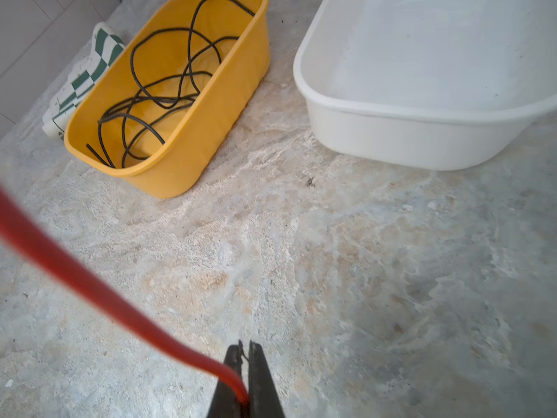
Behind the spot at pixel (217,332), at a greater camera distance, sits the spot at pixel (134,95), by 4 inches.
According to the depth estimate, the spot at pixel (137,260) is 9 inches from the camera.
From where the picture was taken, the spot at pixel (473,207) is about 7 inches away.
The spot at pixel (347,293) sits 7 inches from the camera.
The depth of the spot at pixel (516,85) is 9 inches.
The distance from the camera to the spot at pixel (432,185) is 8 inches.
